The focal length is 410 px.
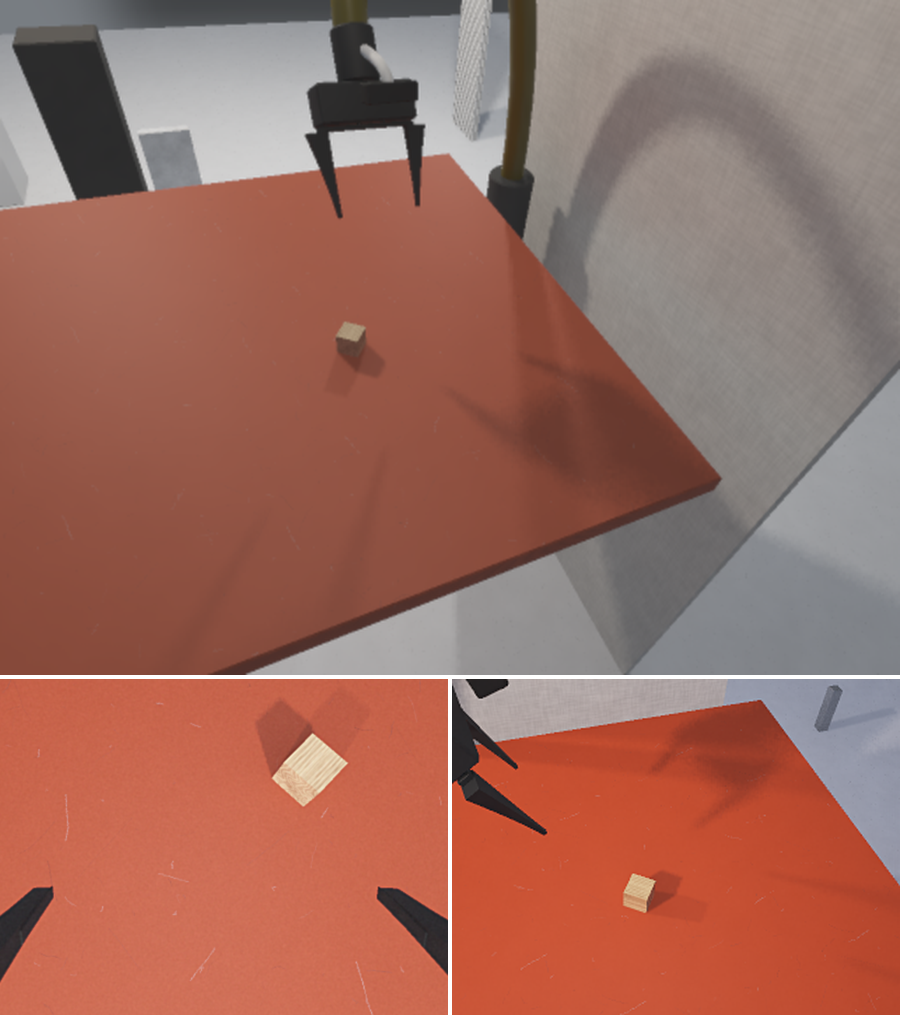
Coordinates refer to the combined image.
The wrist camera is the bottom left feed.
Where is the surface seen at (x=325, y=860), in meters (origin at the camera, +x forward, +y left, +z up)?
(0.300, -0.070, -0.008)

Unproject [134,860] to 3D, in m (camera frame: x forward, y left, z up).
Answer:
(0.278, 0.061, -0.009)

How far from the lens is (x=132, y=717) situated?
0.978 feet

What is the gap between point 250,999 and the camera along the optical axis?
0.897 ft

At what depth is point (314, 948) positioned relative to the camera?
0.940 feet

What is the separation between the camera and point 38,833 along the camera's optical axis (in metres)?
0.270

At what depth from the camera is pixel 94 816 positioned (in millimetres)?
279

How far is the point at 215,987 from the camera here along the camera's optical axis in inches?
10.66

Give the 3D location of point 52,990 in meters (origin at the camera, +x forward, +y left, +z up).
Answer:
(0.254, 0.107, -0.089)

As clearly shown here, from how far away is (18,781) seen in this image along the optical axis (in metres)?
0.274

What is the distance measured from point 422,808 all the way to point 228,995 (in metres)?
0.193

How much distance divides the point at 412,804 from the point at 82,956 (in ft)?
0.839

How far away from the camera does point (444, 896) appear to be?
309 mm

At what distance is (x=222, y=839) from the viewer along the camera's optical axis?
0.291m
